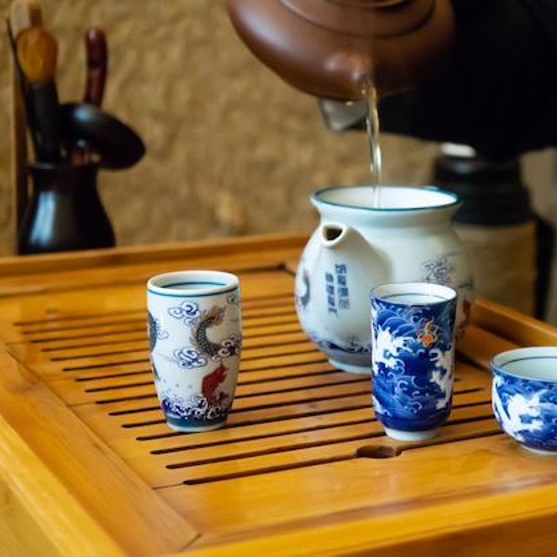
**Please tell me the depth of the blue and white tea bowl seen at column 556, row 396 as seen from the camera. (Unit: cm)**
Around 64.9 centimetres.

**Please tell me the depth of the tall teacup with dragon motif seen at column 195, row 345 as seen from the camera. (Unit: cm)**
Around 68.4 centimetres.

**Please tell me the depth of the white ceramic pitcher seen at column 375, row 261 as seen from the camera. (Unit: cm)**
Around 75.3 centimetres.

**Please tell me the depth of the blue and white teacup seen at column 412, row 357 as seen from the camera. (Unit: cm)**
Around 67.1 centimetres.

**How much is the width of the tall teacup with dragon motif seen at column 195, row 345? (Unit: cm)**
Around 3.6 centimetres.

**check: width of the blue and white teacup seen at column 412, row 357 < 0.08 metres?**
Yes.

